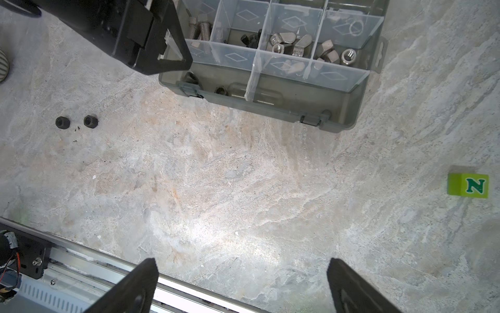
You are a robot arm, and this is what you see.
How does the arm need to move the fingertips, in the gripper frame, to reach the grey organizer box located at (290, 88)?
Right by 8.4 cm; up by 6.8 cm; forward by 24.9 cm

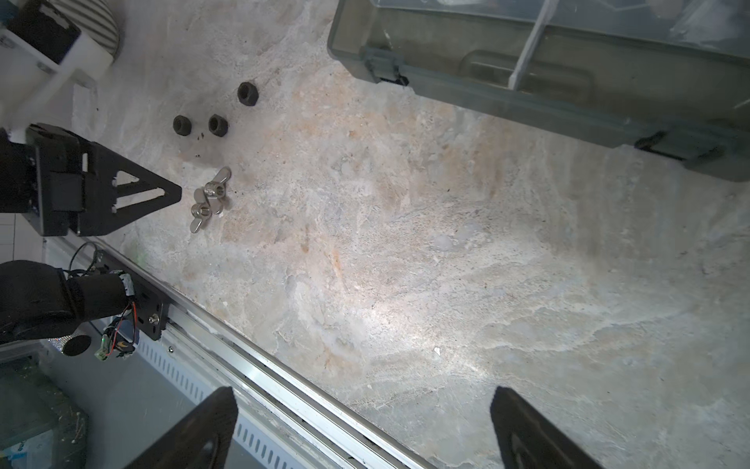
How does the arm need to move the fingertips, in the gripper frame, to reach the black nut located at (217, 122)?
Left by 17.9 cm; up by 7.5 cm; forward by 30.6 cm

